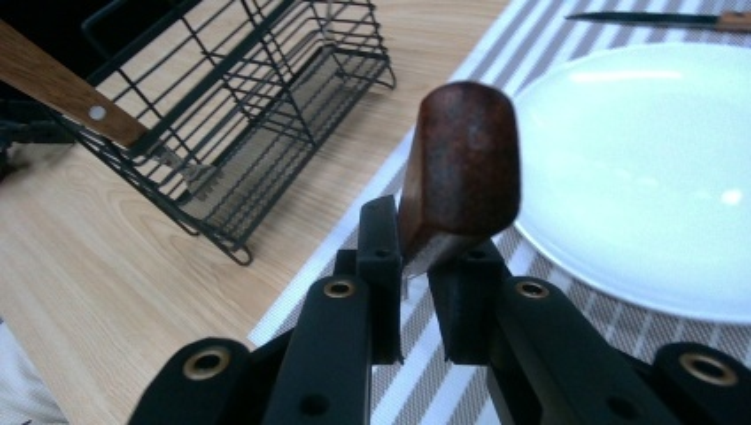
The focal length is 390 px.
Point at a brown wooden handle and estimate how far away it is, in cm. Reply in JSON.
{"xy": [32, 71], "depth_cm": 13.3}
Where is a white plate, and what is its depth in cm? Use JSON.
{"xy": [634, 117], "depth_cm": 25.7}
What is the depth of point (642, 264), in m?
0.198
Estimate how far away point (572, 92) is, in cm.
27.5
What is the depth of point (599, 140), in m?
0.255
